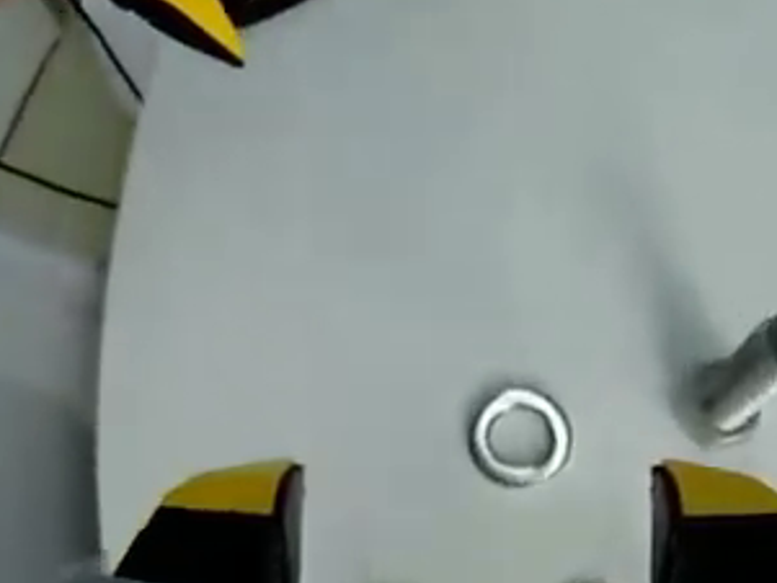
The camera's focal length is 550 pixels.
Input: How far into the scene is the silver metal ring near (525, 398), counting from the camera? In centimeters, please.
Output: about 18.8 centimetres
